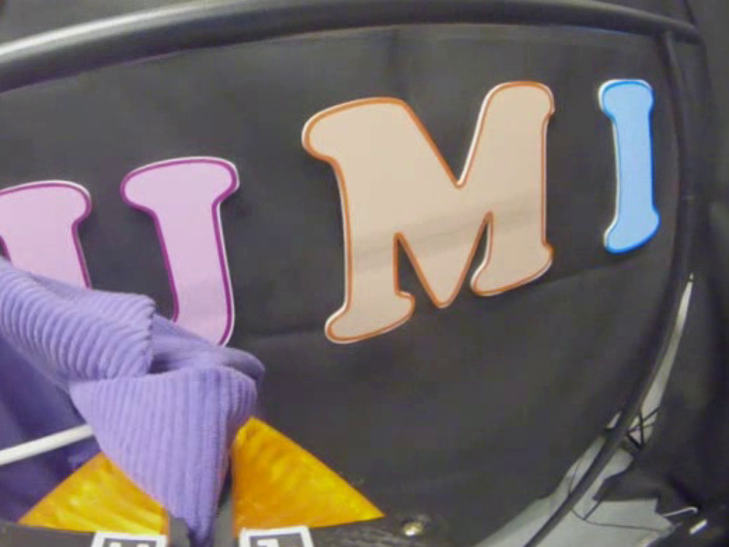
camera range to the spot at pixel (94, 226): 0.420 metres
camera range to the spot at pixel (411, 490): 0.694 metres
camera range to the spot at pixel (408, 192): 0.493 metres
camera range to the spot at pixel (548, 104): 0.537 metres
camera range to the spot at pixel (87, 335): 0.098 metres
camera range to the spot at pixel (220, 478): 0.089 metres
